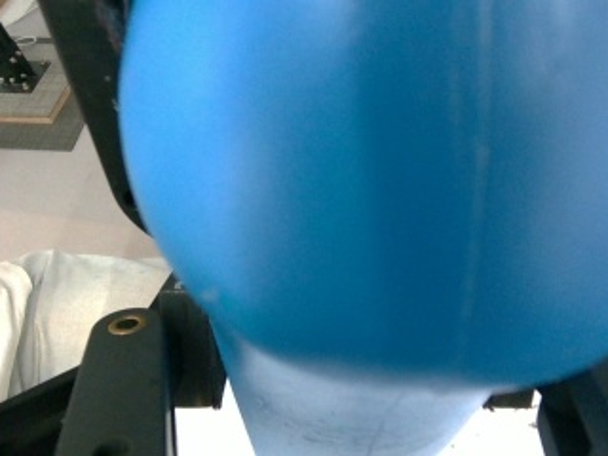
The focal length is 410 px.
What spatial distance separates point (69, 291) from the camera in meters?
0.422

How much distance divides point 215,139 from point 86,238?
3.900 feet

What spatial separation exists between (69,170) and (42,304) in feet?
3.084

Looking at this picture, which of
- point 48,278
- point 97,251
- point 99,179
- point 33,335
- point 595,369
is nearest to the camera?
point 595,369

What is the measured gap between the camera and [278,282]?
0.044m

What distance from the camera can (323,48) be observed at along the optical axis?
0.039 meters

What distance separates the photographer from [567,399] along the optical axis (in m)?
0.067

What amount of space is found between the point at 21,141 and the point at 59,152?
0.467 ft

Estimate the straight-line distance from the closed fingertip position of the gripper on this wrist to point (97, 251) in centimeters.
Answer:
109.9

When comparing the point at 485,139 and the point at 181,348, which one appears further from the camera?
the point at 181,348

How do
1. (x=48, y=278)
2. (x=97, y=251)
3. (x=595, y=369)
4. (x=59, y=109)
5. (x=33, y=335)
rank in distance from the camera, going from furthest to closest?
(x=59, y=109) > (x=97, y=251) > (x=48, y=278) > (x=33, y=335) > (x=595, y=369)

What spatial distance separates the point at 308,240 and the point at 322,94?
14 millimetres

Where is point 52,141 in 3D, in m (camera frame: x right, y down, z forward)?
(-0.781, -0.269, 1.261)

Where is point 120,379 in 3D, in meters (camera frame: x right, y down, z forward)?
(-0.027, 0.023, 0.061)

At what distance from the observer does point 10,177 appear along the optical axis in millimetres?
1192

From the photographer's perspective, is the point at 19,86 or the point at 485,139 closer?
the point at 485,139

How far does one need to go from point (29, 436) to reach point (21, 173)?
139.7cm

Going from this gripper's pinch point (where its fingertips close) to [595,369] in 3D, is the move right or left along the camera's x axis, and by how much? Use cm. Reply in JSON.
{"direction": "right", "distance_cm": 3.8}

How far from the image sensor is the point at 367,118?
3.9 centimetres

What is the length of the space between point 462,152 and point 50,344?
452mm

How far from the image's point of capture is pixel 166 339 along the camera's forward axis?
0.072 metres

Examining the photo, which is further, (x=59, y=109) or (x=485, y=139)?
(x=59, y=109)

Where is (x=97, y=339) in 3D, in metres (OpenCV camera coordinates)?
(-0.035, 0.019, 0.070)

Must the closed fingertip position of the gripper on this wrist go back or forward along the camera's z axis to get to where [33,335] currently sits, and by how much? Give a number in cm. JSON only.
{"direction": "forward", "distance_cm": 27.6}

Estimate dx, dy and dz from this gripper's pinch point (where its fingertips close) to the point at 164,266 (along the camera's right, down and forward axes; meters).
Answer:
(-0.161, 0.037, 0.341)

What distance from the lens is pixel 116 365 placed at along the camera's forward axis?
2.51 inches

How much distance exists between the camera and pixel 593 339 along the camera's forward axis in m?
0.050
